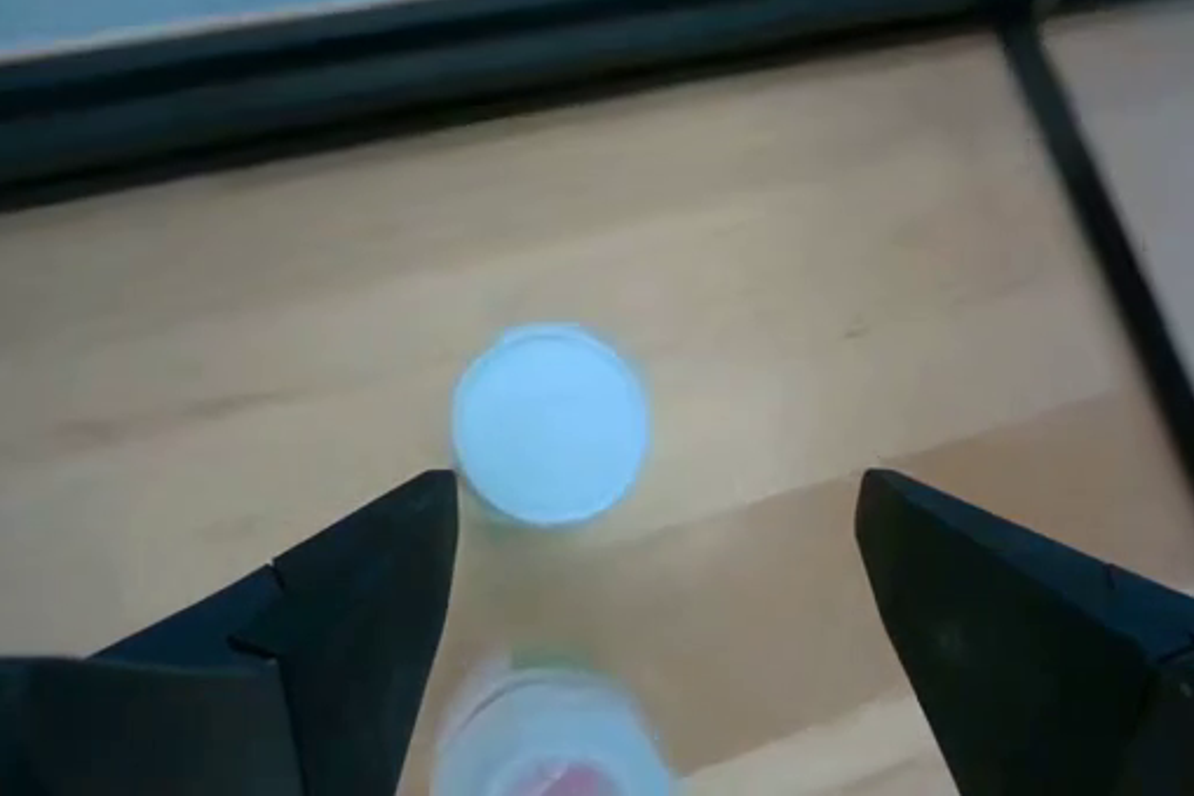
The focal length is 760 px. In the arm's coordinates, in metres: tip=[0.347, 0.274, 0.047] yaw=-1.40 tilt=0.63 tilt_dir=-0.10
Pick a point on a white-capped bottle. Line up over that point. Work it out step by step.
White-capped bottle: at (550, 423)
Going straight down, the gripper lands at: (589, 534)
Gap right in the image ≈ -0.018 m
Gap up in the image ≈ 0.010 m
Image right, in the arm's axes = (cos(yaw), sin(yaw)) = (cos(-1.40), sin(-1.40)) = (0.170, -0.985)
Image up, in the arm's axes = (-sin(yaw), cos(yaw)) = (0.985, 0.170)
Move = gap right * image right + gap up * image up = -0.018 * (0.170, -0.985) + 0.010 * (0.985, 0.170) = (0.007, 0.019) m
New position = tip + move = (0.347, 0.274) + (0.007, 0.019) = (0.354, 0.293) m
Distance to move = sqrt(0.007^2 + 0.019^2) = 0.02025 m
Already lined up (within 0.02 m)? 0.02025 >= 0.02, so no
